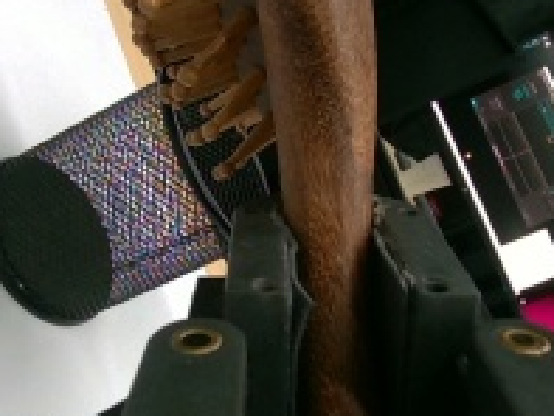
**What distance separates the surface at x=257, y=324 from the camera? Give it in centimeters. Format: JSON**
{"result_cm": 7.3}

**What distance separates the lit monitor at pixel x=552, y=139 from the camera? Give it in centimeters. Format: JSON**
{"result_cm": 156.7}

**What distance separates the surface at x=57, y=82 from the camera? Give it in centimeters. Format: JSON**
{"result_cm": 35.3}

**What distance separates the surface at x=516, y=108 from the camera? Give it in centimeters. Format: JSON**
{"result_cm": 158.9}

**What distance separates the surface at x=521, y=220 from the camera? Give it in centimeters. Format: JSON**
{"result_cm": 158.8}

